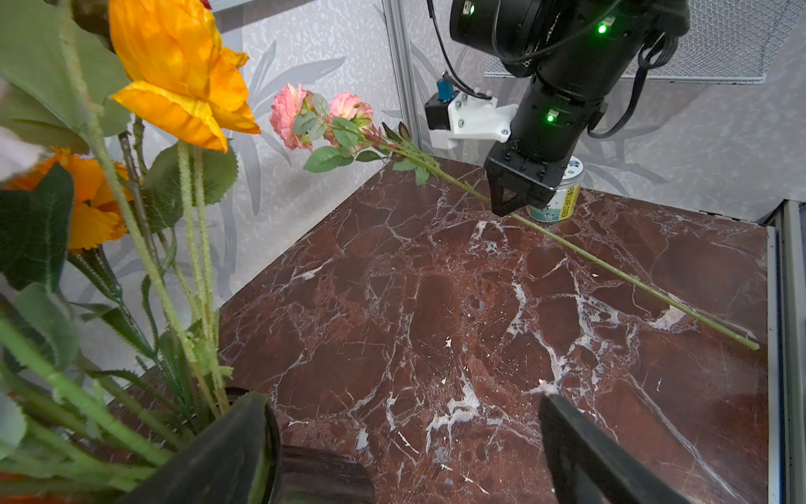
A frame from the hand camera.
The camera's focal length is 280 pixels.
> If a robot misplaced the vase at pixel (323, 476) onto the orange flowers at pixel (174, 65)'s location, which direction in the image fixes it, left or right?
Right
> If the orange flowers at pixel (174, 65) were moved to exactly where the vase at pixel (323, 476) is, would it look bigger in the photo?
No
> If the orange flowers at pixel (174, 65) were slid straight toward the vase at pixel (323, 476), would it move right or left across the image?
Right
